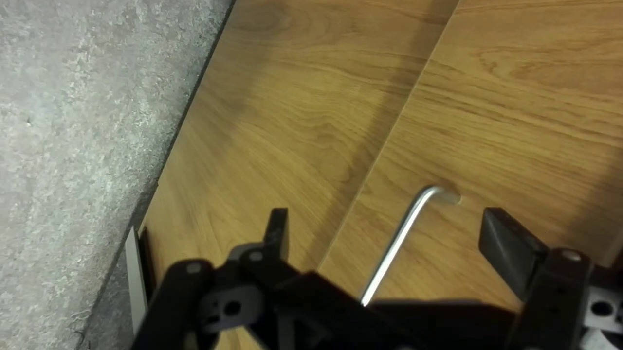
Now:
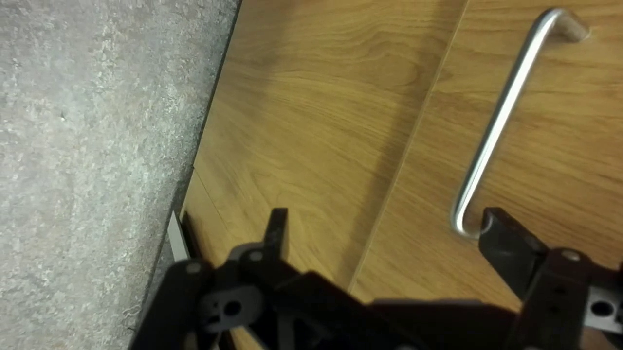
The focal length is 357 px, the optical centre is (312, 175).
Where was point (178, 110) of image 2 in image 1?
[149, 125]
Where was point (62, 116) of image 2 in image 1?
[28, 122]
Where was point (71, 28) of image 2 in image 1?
[47, 37]
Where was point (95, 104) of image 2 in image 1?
[64, 112]
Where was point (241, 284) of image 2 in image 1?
on the gripper
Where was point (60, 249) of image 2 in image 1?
[12, 251]
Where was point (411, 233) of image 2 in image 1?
hidden
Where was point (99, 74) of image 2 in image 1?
[71, 84]
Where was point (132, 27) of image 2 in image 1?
[110, 42]
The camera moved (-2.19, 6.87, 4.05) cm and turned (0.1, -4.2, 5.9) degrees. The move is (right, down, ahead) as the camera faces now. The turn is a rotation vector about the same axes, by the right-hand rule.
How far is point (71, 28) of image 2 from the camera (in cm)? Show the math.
In image 1: (47, 37)
Lens distortion: small
Without the rotation = (47, 37) rotated by (-0.1, 4.2, -5.9) degrees = (74, 70)
Parallax in y = 70 - 28 = 42 px
Pixels from centre = 70 - 175 = -105 px
Depth = (focal length * move down - pixels from centre * move ahead) / parallax = (357 * 6.87 - (-105) * 4.05) / 42 = (2452.59 - (-425.25)) / 42 = 2877.84 / 42 = 68.5 cm
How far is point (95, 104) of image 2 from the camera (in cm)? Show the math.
In image 1: (64, 112)
Lens distortion: small
Without the rotation = (64, 112) rotated by (-0.1, 4.2, -5.9) degrees = (96, 139)
Parallax in y = 139 - 104 = 35 px
Pixels from centre = 139 - 175 = -36 px
Depth = (focal length * move down - pixels from centre * move ahead) / parallax = (357 * 6.87 - (-36) * 4.05) / 35 = (2452.59 - (-145.8)) / 35 = 2598.39 / 35 = 74.2 cm
